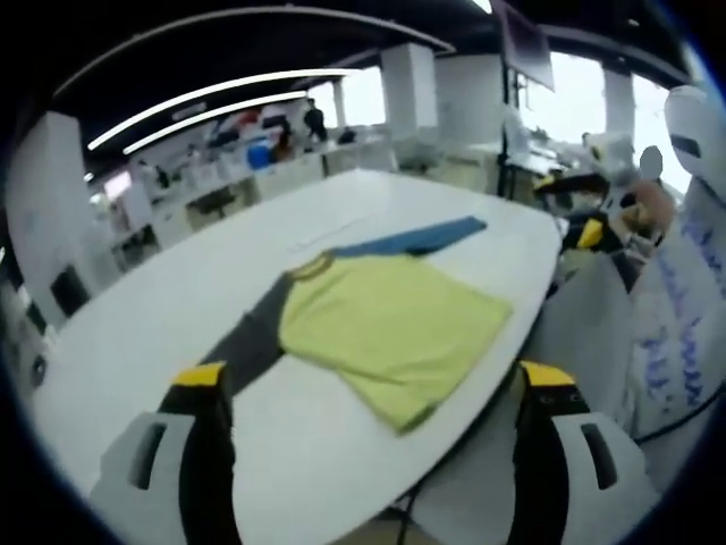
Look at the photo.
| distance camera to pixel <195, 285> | 1.8 ft |
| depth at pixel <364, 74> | 13.9 ft |
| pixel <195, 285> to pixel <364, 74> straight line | 19.0 ft |
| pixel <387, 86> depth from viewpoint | 12.6 ft |
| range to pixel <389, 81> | 12.2 ft |
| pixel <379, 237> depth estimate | 2.1 ft |
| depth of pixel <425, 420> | 0.8 ft |
